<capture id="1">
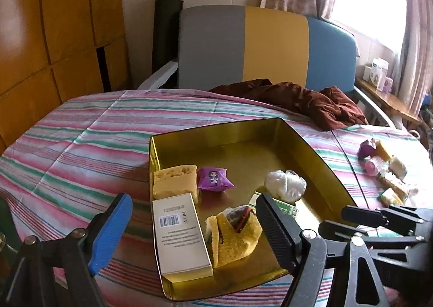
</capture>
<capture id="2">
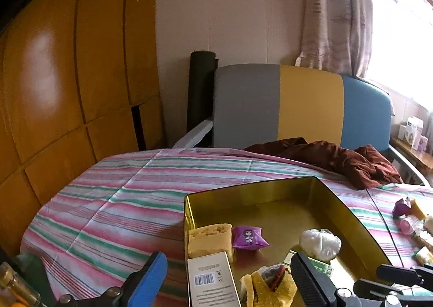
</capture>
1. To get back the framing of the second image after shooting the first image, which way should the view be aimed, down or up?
Up
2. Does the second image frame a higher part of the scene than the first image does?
Yes
